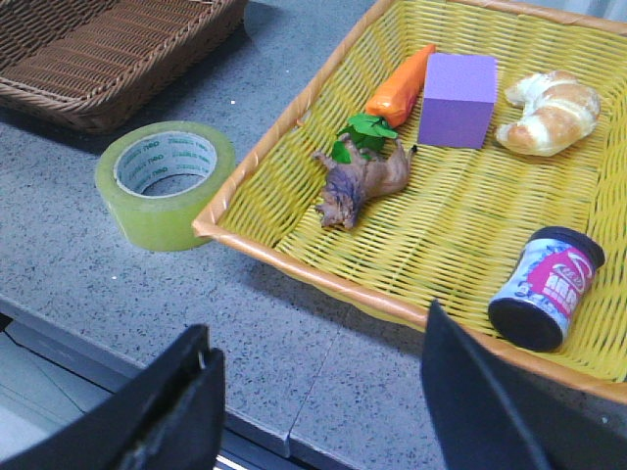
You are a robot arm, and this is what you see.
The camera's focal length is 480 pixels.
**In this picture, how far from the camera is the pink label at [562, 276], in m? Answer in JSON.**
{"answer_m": 0.312}

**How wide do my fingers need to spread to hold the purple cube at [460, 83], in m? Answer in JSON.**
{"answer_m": 0.059}

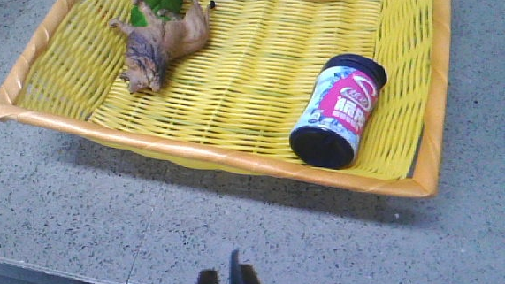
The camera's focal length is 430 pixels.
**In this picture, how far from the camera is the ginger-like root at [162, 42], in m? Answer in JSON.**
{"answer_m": 0.359}

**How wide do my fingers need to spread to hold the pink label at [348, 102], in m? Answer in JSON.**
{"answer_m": 0.034}

